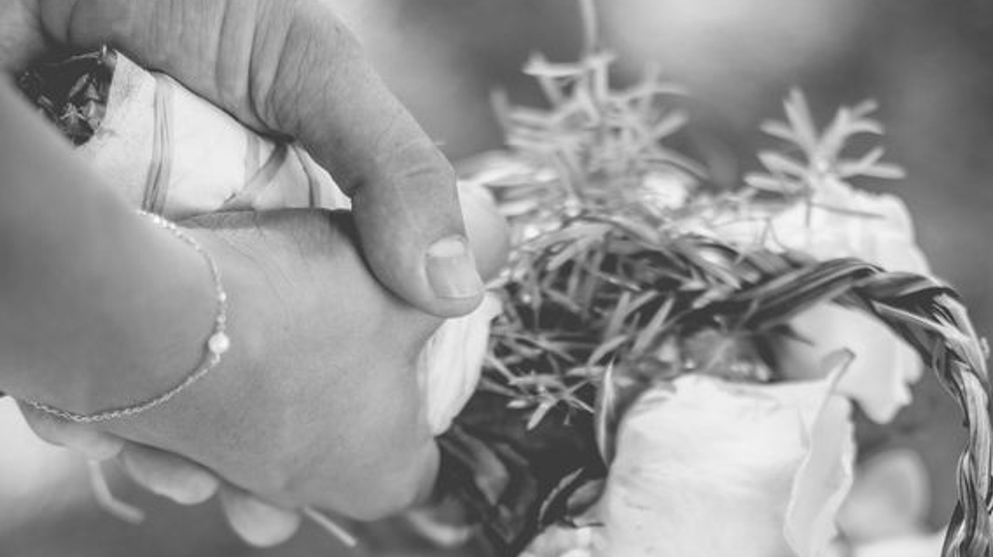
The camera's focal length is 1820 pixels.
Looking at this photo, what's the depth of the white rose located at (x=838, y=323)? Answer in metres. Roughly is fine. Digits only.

0.48

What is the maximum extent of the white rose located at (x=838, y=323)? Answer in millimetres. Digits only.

63

